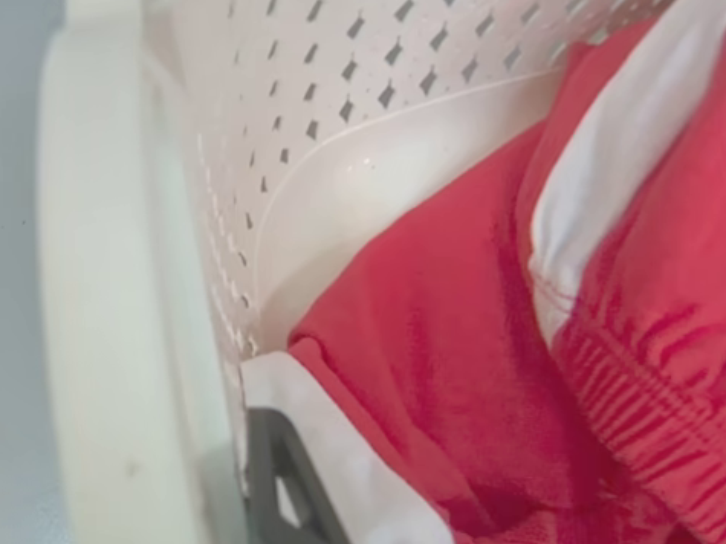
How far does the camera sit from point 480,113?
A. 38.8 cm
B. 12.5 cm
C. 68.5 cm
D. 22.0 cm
D. 22.0 cm
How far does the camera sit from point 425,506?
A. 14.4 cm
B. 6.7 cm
A. 14.4 cm
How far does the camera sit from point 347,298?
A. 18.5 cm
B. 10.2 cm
A. 18.5 cm
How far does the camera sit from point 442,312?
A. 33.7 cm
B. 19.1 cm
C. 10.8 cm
B. 19.1 cm
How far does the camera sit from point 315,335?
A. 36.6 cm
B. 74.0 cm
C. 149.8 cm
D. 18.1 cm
D. 18.1 cm
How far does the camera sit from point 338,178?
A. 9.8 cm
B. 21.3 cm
B. 21.3 cm
